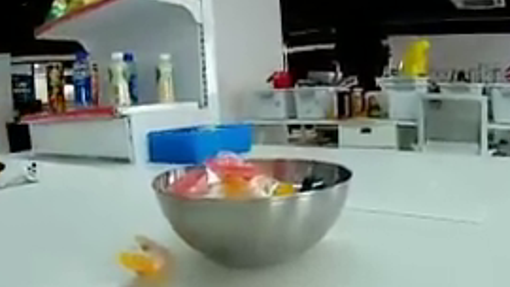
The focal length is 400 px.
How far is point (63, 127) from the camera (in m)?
1.364
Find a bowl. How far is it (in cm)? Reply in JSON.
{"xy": [254, 231], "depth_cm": 32.1}
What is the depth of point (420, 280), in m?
0.319
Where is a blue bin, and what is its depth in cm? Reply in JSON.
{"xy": [191, 146], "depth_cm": 106.0}
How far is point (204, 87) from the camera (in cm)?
135.1
